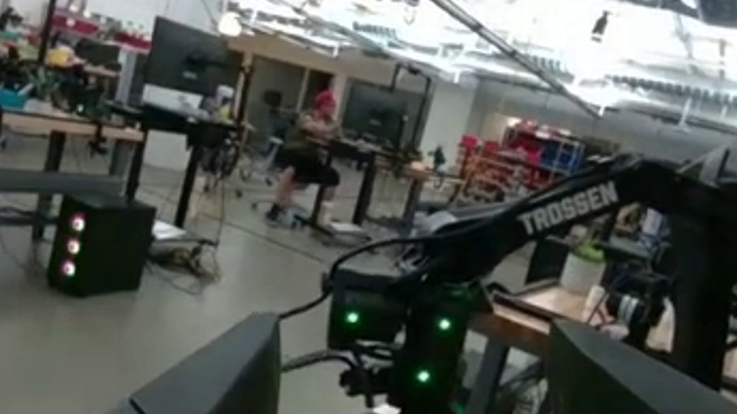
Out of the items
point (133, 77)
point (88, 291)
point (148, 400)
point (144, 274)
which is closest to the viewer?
point (148, 400)

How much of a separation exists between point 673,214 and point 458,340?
9.10 inches

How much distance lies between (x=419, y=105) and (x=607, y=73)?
1534mm

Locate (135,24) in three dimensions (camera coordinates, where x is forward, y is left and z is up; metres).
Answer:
(5.472, 1.836, 1.436)

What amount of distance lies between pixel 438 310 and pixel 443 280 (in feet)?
0.092

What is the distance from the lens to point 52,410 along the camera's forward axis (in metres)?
2.419

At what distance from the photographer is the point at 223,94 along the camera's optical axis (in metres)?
5.030

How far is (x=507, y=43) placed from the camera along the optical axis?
5703mm

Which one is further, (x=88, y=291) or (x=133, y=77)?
(x=133, y=77)

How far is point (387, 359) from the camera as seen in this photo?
0.666 meters

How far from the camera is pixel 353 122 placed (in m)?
5.805

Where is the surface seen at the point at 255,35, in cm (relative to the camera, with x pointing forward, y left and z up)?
(592.5, 96.5, 145.7)

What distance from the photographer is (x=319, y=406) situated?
10.178 ft

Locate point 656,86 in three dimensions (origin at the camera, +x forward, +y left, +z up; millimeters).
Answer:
(5551, -2292, 958)

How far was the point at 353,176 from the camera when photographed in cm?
589.3

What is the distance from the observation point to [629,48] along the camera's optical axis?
18.406 ft

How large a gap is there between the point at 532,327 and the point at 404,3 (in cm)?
460.1

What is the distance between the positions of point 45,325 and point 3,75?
51.85 inches

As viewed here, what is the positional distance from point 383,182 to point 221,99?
153.6 cm

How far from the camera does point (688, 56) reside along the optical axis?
5.499 meters

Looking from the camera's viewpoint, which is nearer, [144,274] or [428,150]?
[144,274]

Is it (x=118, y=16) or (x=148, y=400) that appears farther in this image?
(x=118, y=16)

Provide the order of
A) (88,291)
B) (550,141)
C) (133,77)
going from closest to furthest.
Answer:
(88,291), (133,77), (550,141)
